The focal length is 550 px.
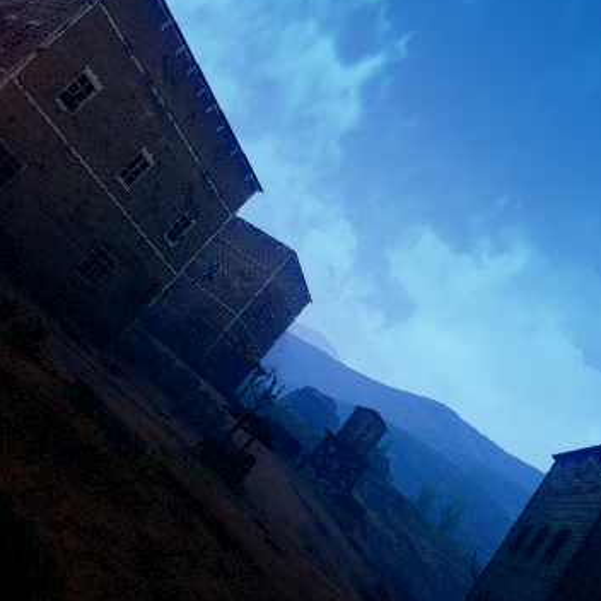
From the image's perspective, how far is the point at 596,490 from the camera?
23.9m

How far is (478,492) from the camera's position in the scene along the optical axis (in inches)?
3420

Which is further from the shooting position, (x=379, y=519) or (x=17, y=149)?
(x=379, y=519)

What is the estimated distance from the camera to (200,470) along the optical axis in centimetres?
1379

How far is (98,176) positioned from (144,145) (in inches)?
91.4

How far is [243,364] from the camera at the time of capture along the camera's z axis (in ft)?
142

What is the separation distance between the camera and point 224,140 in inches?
948

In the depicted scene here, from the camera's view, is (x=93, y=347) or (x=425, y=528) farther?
(x=425, y=528)

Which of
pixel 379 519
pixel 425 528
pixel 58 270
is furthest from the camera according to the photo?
pixel 425 528

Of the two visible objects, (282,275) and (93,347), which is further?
(282,275)

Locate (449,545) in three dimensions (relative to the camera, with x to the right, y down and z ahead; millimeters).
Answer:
(13080, 22255, 55698)

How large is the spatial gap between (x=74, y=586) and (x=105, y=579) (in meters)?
0.45

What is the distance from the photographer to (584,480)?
84.0ft

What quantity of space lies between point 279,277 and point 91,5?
81.9ft

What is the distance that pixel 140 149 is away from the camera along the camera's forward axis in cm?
2090

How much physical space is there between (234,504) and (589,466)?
1802cm

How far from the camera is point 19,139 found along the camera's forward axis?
17021 mm

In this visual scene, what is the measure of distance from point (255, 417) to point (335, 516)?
20.4m

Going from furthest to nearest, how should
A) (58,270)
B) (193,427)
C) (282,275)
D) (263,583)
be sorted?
(282,275) > (193,427) > (58,270) > (263,583)

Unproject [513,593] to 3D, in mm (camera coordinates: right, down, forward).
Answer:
(8029, 11355, 24343)

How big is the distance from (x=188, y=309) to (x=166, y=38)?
22.3m

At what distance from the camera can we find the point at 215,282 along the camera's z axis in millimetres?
39472

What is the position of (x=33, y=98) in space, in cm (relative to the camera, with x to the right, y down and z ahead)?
(-905, -684, 1676)
